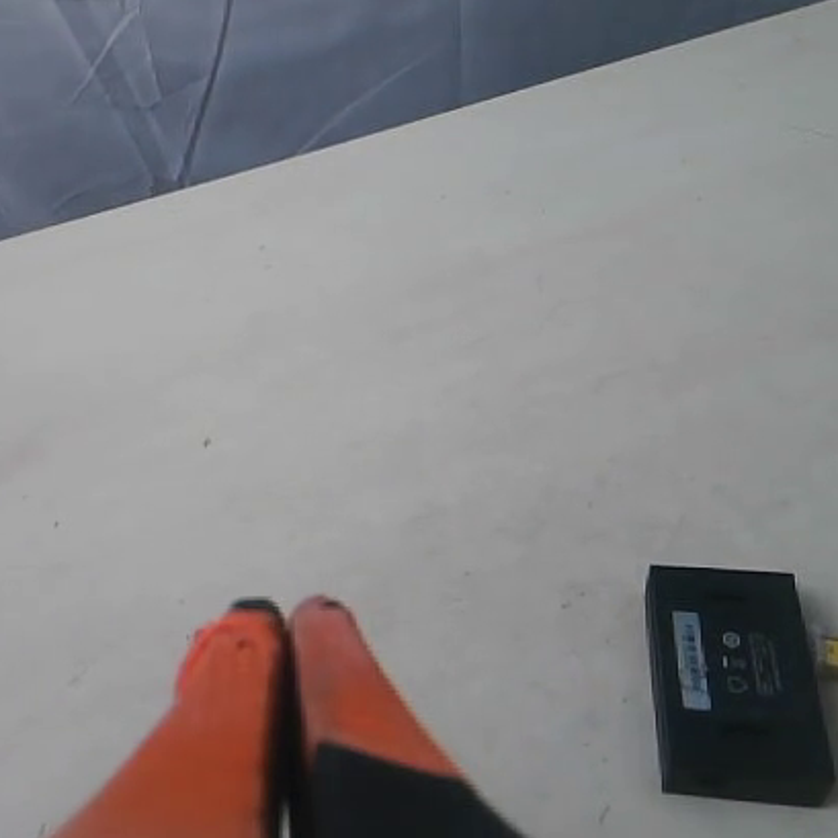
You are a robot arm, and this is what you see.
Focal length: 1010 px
* **the box distance from viewpoint:** 36.5 cm
* **the box span:** 8.4 cm
* **the box_width:** 5.7 cm
